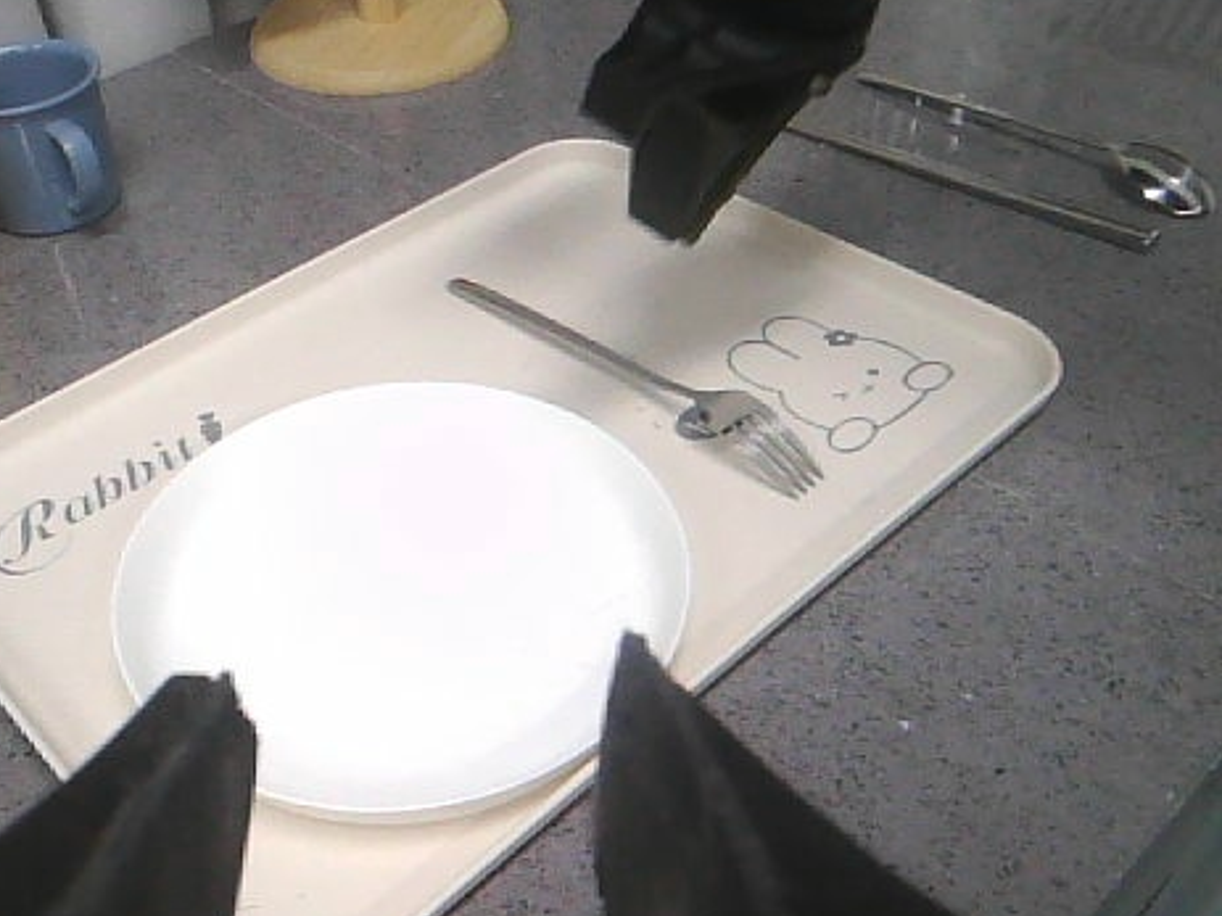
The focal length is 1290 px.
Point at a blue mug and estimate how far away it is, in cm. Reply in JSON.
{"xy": [27, 106], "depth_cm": 57.0}
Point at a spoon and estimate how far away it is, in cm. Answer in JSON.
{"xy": [1165, 180], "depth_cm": 57.6}
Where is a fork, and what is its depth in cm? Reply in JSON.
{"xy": [729, 418], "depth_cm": 48.1}
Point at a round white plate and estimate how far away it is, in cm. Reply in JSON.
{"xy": [413, 568], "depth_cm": 43.1}
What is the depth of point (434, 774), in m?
0.37
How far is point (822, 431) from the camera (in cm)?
47.3
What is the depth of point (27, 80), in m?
0.62
